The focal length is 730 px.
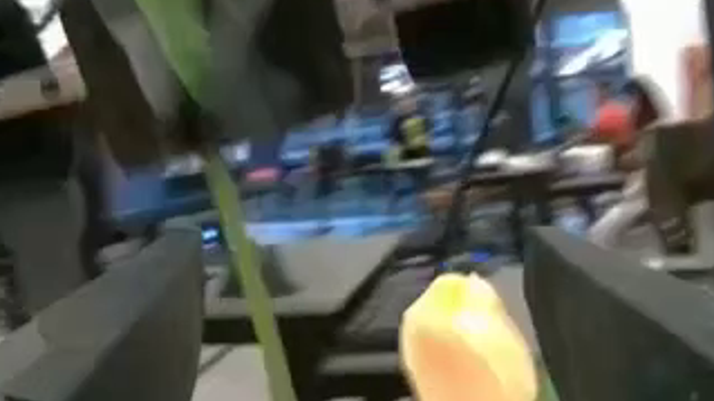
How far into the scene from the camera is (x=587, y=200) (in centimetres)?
351.0

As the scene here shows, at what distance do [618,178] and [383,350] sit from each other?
271.8 cm

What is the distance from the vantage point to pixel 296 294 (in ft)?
3.51

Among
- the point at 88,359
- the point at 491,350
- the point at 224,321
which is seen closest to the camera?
the point at 88,359

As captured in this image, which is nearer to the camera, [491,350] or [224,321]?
[491,350]

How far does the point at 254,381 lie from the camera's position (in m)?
3.58

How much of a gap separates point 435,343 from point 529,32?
0.10m

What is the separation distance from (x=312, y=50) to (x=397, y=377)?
2.689 feet

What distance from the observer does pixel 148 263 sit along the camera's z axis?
8.6cm

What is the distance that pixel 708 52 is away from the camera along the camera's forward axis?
0.33 meters

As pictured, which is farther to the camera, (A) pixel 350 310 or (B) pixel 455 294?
(A) pixel 350 310

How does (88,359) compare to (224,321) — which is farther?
(224,321)

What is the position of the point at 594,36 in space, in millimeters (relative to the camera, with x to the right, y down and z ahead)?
(1336, -928, 4108)

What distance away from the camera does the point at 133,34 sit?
0.18 metres

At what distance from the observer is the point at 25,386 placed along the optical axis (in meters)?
0.06

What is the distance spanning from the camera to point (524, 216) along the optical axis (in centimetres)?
354.0

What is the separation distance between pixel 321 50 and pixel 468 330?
0.282 feet

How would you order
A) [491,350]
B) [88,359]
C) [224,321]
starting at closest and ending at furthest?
1. [88,359]
2. [491,350]
3. [224,321]

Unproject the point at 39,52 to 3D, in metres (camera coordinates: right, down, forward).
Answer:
(-0.099, -0.046, 0.217)

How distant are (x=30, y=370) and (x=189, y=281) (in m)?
0.03

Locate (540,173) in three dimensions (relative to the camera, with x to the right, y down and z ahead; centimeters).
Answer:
(85.0, -13.1, 343.9)

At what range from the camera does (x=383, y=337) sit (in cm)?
102.6
